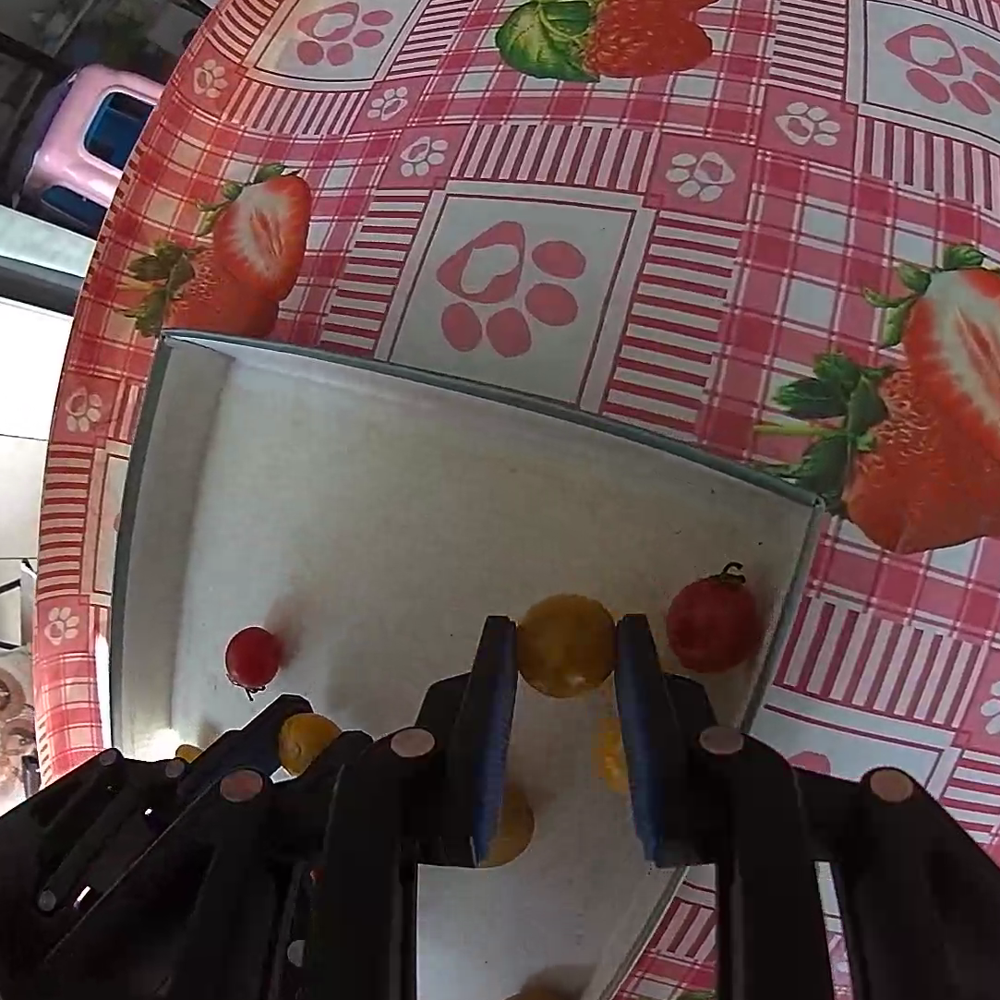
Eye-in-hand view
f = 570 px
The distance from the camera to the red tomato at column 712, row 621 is 12.0 cm.
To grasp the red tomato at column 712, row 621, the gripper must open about 2.2 cm.
